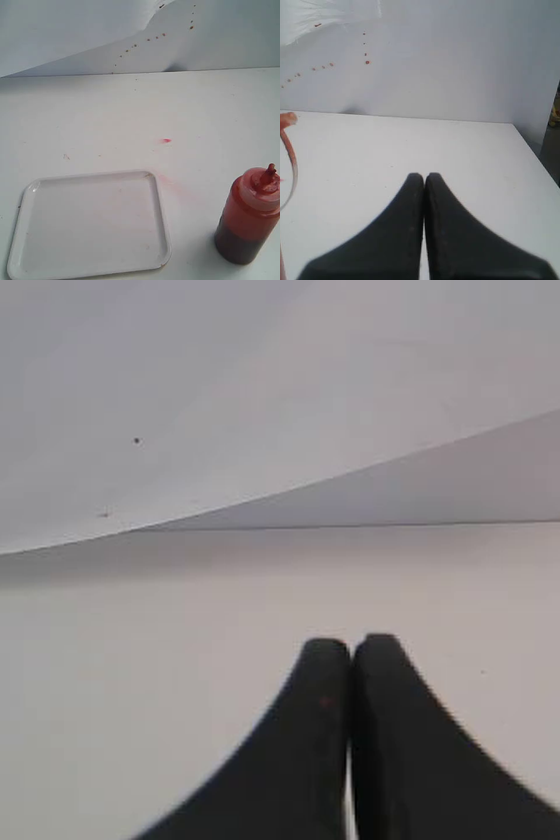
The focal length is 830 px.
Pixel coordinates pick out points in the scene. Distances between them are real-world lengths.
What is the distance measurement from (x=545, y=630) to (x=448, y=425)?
162mm

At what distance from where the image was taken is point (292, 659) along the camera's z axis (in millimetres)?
546

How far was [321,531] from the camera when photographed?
2.358 ft

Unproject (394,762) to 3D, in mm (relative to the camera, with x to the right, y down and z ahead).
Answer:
(11, 20, 82)

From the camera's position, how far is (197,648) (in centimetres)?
56.3

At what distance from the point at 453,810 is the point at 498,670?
472mm

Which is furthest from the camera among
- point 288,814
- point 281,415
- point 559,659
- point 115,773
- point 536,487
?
point 536,487

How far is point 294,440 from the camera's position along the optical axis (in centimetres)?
60.2

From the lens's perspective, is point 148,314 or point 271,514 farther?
point 271,514

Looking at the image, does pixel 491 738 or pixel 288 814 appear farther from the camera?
pixel 491 738

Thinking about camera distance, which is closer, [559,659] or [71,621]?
[559,659]

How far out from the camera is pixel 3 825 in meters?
0.430

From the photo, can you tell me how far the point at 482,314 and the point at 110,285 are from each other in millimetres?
254

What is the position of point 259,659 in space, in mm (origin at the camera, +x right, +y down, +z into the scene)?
(-13, 64, 547)

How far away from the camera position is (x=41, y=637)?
583 mm

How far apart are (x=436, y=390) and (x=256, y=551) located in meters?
0.205

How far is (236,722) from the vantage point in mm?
491

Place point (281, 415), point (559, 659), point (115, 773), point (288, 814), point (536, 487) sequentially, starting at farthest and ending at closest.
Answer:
point (536, 487) → point (281, 415) → point (559, 659) → point (115, 773) → point (288, 814)

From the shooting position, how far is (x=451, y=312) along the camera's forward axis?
1.829ft

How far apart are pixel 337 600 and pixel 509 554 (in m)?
0.158

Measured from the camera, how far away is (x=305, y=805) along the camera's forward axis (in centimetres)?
7.4

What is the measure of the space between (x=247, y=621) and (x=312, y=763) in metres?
0.510

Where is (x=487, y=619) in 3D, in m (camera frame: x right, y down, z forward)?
(0.146, 0.042, 0.580)
